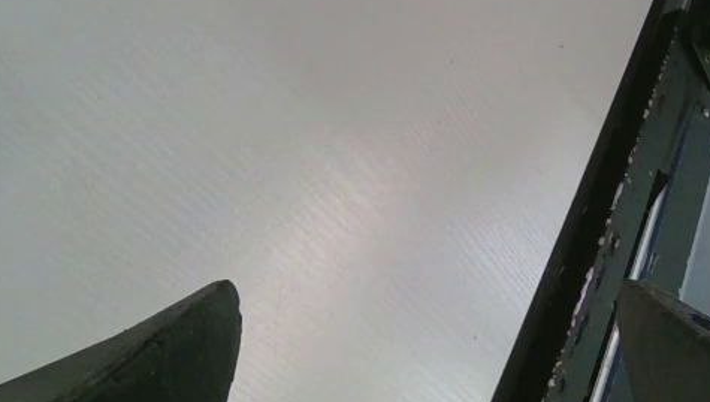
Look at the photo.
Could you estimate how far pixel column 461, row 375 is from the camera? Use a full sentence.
The camera is separated from pixel column 461, row 375 by 33.2 cm.
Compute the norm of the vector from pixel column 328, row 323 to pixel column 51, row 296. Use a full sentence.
The 3D distance between pixel column 328, row 323 and pixel column 51, row 296 comes to 11.0 cm.
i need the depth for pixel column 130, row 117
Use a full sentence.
The z-distance from the camera to pixel column 130, row 117 is 24.1 cm.
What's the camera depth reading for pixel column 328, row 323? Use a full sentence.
The camera sees pixel column 328, row 323 at a depth of 28.3 cm.
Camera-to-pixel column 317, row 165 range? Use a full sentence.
Pixel column 317, row 165 lies at roughly 28.9 cm from the camera.
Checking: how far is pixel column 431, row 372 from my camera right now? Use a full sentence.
Pixel column 431, row 372 is at a depth of 31.9 cm.
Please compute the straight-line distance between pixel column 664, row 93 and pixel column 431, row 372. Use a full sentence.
The estimated distance from pixel column 431, row 372 to pixel column 664, row 93 is 34.8 cm.
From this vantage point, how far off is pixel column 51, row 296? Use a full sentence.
Pixel column 51, row 296 is at a depth of 21.8 cm.
